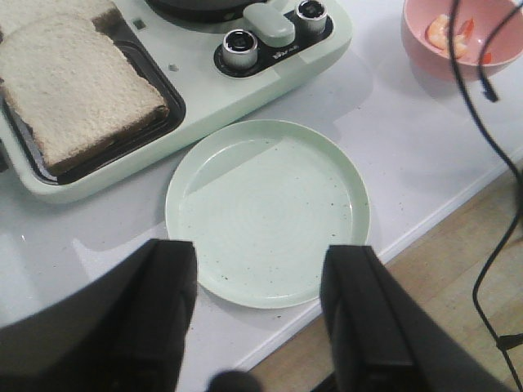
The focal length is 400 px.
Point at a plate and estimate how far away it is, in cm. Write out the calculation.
Location: (264, 193)
Edges: (201, 283), (327, 139)
Apparent size = sqrt((327 - 201)**2 + (283 - 139)**2) = 191 px
Real size ~ 18.2 cm
Distance from the camera = focal length * real size / apparent size = 400 * 18.2 / 191 = 38.1 cm
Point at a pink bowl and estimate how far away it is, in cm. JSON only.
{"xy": [487, 12], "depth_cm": 46.6}
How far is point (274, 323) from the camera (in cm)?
33.3
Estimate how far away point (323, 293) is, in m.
0.115
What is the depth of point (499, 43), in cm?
45.5
